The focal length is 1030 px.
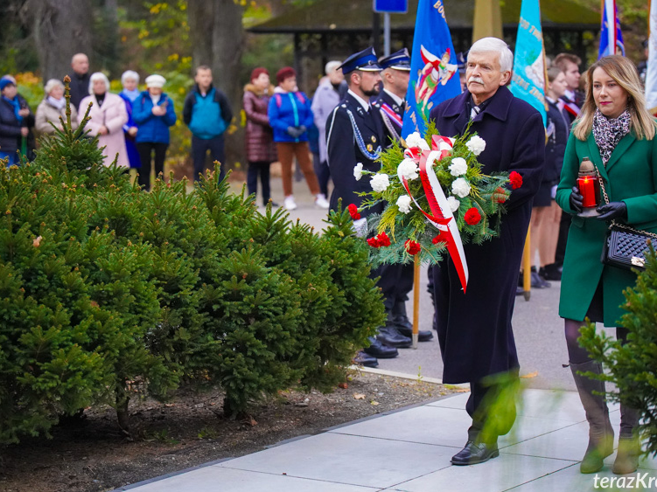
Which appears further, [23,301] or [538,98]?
[538,98]

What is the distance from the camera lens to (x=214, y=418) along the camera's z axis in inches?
233

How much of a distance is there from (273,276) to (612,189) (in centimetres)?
173

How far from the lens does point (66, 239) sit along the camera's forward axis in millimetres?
4788

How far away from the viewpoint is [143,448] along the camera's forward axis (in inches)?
210

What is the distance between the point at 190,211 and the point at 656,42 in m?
8.81

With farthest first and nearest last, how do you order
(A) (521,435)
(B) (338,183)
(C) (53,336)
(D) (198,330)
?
(B) (338,183) > (D) (198,330) > (C) (53,336) > (A) (521,435)

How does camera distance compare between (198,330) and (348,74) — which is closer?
(198,330)

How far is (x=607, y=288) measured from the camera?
15.7ft

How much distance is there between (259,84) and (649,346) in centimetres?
1366

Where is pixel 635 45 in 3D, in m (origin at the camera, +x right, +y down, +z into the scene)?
(9.02, -5.88, 30.22)

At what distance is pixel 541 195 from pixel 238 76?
13422 mm

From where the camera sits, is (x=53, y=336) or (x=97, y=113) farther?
(x=97, y=113)

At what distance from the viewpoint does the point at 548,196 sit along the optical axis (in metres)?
10.4

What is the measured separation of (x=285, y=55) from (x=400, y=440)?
3079 cm

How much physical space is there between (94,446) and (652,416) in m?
3.00

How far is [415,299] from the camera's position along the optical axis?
807 centimetres

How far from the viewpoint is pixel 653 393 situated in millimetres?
3523

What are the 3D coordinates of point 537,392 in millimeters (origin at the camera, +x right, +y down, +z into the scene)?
(441, 310, 2176)

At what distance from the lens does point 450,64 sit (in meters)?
8.41

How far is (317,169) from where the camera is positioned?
716 inches

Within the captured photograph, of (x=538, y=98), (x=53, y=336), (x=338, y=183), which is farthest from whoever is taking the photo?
(x=538, y=98)

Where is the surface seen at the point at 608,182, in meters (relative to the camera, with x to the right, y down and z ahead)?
(1.32, -0.30, 4.85)
